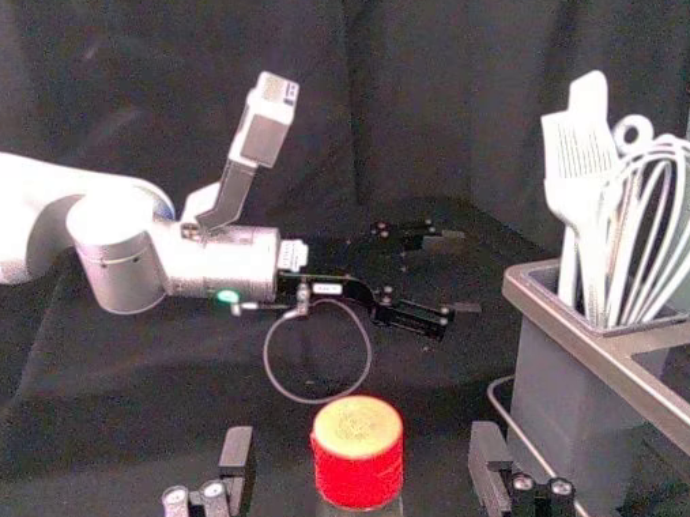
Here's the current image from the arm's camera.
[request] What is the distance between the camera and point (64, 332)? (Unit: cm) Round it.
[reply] I'd say 53cm.
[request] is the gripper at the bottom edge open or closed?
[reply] It's open.
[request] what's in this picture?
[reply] A silver and white robot arm reaches in from the left against a black cloth backdrop, with a red cylindrical object with a yellowish top at the bottom centre and a grey holder of white kitchen utensils on the right.
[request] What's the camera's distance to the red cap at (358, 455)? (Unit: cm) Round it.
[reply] I'd say 16cm.
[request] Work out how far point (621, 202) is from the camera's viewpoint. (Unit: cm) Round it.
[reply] Roughly 25cm from the viewpoint.
